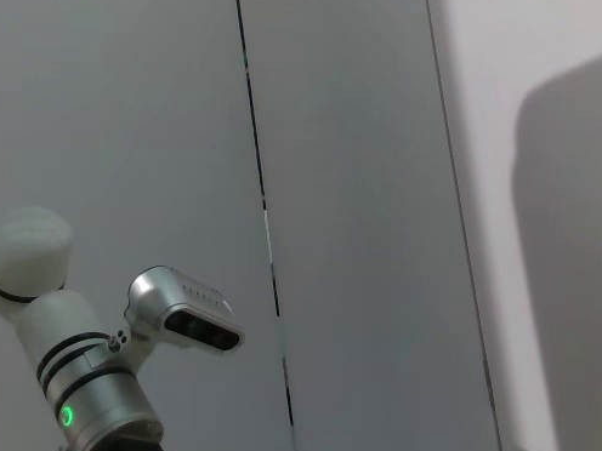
depth at the point at column 148, row 264: 101.5 cm
more remote of the point at column 482, row 263 and the point at column 348, row 150: the point at column 348, row 150
the point at column 157, row 165 depth (from camera): 104.1 cm
measured distance the point at column 168, row 161 to the point at column 482, row 263: 49.8 cm
